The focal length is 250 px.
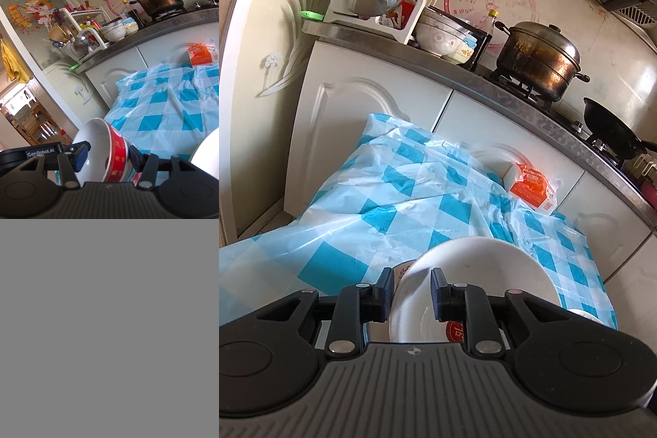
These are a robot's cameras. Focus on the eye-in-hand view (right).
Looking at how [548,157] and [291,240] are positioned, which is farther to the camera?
[548,157]

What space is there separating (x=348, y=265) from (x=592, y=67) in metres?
1.135

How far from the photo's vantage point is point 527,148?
1.855ft

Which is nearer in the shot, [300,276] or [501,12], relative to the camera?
[300,276]

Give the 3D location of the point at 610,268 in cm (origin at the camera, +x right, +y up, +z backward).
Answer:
(50.7, -14.6, -60.3)

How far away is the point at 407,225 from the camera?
0.949ft

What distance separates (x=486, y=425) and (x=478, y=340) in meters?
0.030

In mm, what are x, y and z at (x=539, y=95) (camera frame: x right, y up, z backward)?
(312, 374, -657)

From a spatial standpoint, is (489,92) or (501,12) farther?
(501,12)

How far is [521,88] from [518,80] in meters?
0.029

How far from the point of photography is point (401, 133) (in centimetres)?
48.6

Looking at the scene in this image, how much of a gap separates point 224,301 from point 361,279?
4.65 inches

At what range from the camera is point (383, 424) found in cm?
3.6

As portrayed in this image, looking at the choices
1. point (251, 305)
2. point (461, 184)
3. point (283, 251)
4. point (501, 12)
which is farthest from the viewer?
point (501, 12)

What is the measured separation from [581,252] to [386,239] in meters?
0.455

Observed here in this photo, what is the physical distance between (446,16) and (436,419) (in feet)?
2.110

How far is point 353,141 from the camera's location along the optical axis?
1.961 feet

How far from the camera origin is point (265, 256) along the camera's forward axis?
0.547 feet

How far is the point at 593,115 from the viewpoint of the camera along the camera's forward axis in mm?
656

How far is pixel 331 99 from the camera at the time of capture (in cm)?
54.9

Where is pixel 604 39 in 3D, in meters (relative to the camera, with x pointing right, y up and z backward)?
(0.723, 0.756, -0.681)

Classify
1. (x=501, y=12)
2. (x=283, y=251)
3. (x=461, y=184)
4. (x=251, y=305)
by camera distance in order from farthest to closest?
(x=501, y=12) > (x=461, y=184) > (x=283, y=251) > (x=251, y=305)

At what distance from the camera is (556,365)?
51 mm
